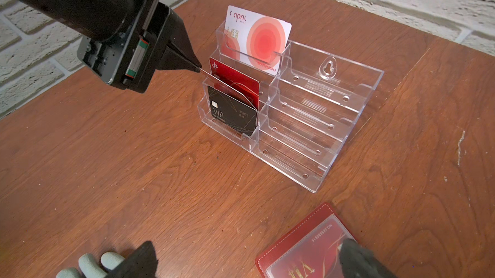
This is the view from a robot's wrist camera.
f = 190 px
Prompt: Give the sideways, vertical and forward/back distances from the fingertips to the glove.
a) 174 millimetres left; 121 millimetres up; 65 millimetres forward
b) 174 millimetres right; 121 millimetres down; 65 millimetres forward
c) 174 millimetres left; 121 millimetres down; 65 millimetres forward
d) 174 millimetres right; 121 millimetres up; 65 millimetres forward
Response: c

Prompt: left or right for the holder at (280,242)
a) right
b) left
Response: a

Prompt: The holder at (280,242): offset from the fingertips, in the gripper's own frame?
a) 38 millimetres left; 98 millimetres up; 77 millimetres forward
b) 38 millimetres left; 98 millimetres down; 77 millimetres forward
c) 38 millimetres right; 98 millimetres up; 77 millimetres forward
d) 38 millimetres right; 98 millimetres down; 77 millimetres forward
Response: d

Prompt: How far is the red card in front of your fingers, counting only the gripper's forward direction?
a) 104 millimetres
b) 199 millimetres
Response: b

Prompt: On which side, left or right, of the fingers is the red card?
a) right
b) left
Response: b

